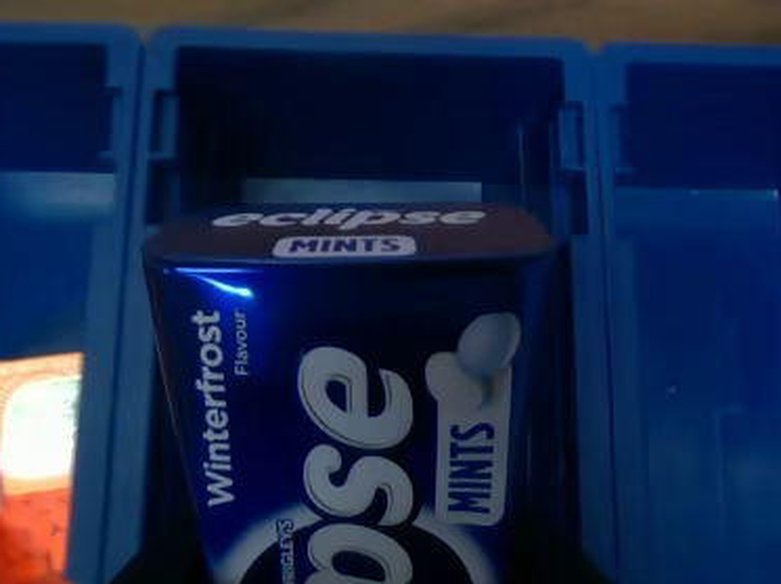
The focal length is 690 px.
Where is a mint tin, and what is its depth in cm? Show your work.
Pixel: (363, 446)
Endpoints: (179, 428), (514, 428)
Size in the image = 514 - 179 = 335 px
Actual size ≈ 3.3 cm
Depth = focal length × actual size / size in the image = 690 × 3.3 / 335 = 6.8 cm
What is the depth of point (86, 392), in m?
0.135
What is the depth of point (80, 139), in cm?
19.9
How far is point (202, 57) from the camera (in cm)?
15.6
